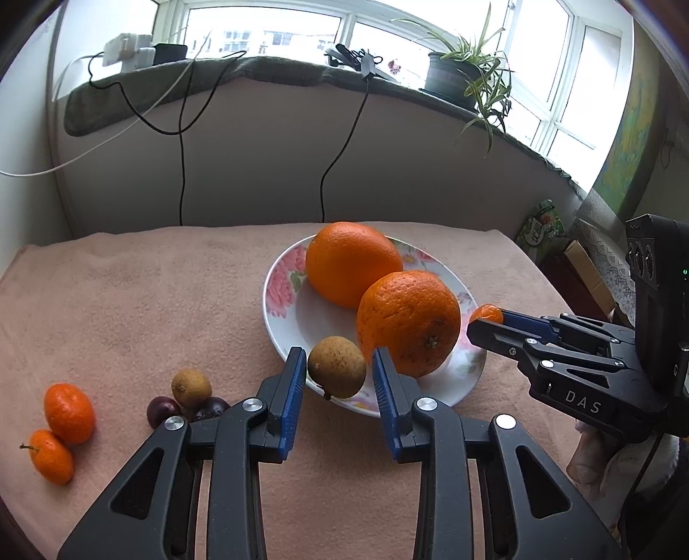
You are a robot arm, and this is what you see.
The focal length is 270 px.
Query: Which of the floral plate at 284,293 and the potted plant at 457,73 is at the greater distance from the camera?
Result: the potted plant
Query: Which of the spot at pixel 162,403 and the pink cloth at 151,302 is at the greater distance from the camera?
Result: the pink cloth at 151,302
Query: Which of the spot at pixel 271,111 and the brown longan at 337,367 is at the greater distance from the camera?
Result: the spot at pixel 271,111
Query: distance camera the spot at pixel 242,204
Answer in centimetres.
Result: 39.5 cm
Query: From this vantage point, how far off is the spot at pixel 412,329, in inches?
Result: 5.6 in
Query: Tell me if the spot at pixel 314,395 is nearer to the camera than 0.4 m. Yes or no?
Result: yes
